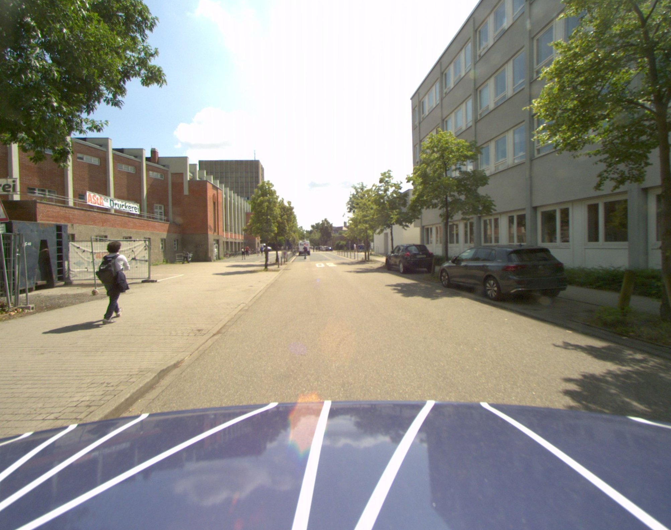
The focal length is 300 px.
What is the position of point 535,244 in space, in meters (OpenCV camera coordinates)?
(9.37, -1.00, 14.50)

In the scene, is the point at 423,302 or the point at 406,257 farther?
the point at 406,257

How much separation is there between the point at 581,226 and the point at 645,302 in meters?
5.30

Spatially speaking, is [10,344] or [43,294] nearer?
[10,344]

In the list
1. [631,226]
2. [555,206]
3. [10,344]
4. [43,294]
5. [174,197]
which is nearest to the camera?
[10,344]

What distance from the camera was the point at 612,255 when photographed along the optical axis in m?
11.1

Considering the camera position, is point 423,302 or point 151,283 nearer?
point 423,302

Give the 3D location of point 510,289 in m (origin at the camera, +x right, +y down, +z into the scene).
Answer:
(4.26, 0.57, 7.57)

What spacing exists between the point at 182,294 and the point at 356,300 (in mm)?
6536

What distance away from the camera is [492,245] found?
1798cm

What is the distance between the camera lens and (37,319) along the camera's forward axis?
735cm

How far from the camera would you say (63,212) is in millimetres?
16581

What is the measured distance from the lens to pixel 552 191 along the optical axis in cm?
1325

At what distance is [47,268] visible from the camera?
11.9 meters

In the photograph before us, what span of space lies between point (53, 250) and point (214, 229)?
78.4 feet

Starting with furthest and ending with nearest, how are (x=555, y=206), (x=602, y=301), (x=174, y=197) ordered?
(x=174, y=197), (x=555, y=206), (x=602, y=301)

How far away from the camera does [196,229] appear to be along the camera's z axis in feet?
108

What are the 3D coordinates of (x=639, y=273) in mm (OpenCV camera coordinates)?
(9656, 234, 9960)

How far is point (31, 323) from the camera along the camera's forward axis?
22.7 feet

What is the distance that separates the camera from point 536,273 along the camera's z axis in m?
7.52

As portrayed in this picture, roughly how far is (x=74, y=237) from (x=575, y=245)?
2561 centimetres

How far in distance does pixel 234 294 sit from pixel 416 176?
8897 millimetres

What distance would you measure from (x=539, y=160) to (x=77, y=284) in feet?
73.2
